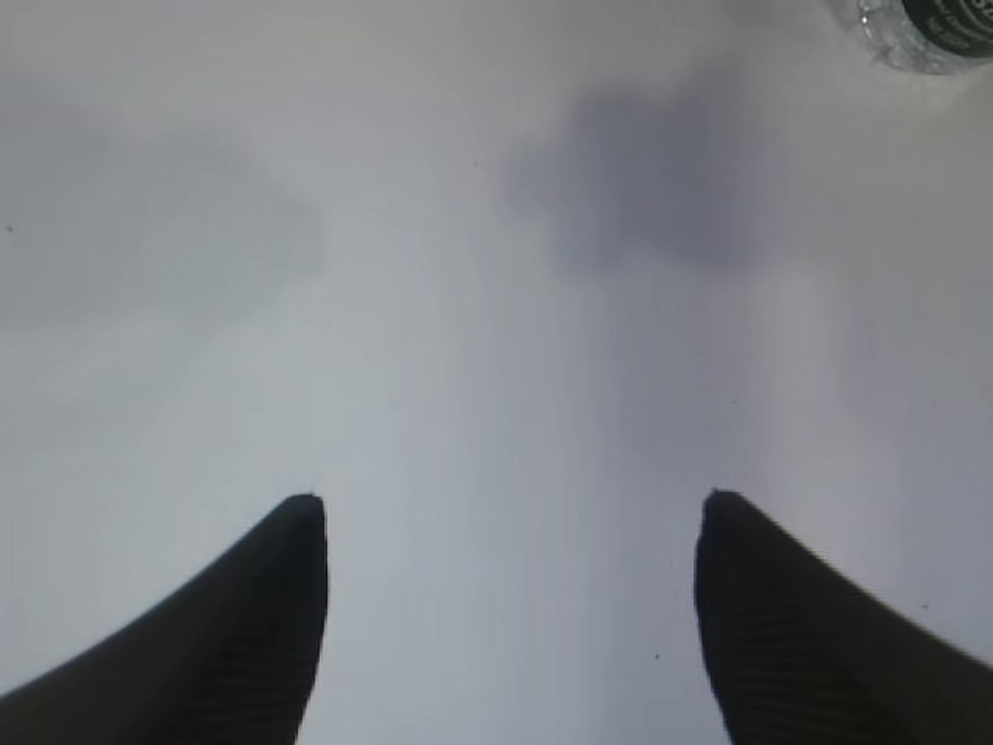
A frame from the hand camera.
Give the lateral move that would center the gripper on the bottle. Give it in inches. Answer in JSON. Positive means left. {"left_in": -5.6}
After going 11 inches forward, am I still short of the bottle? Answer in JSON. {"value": false}
